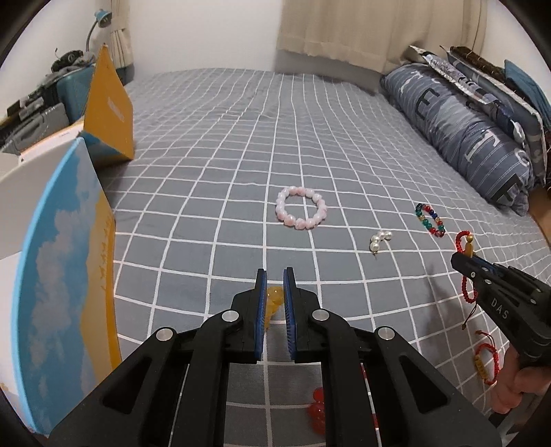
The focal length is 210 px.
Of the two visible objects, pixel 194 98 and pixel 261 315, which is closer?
pixel 261 315

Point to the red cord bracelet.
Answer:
(463,240)

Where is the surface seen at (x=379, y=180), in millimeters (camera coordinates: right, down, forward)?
(194, -84, 350)

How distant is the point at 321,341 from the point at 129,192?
0.302 meters

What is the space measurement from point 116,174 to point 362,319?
0.400 meters

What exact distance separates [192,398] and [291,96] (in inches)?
34.48

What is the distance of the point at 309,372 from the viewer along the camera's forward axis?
0.136 metres

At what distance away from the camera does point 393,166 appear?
412mm

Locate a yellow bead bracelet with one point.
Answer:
[274,299]

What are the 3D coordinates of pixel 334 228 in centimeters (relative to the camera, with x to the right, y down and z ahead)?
(7.1, 0.4, 24.3)

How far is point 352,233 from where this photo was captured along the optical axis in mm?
242

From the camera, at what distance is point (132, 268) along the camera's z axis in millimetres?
176

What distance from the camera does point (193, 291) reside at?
0.173 meters

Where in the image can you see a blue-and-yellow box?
(69,275)

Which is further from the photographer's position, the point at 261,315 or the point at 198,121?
the point at 198,121

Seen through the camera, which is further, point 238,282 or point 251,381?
point 238,282

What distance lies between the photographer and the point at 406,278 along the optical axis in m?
0.202

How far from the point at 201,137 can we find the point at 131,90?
2.551 feet

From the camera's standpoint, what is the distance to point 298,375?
0.134 m

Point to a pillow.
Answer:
(465, 130)

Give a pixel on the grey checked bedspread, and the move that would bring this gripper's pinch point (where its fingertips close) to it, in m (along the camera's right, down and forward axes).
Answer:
[214,213], offset (-0.070, -0.049, 0.111)

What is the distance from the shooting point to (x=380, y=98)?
0.858 m
